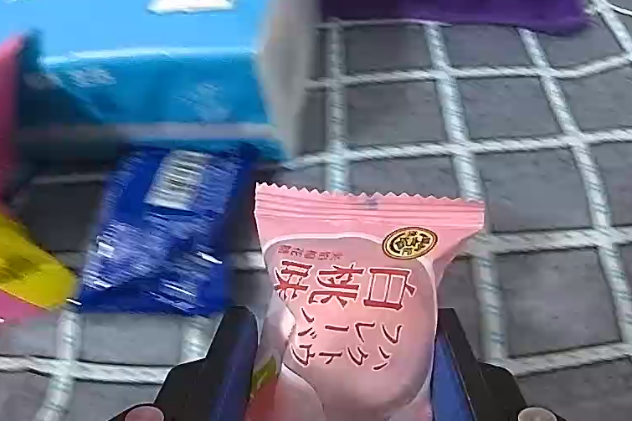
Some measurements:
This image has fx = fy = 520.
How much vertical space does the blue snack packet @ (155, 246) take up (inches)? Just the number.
0.6
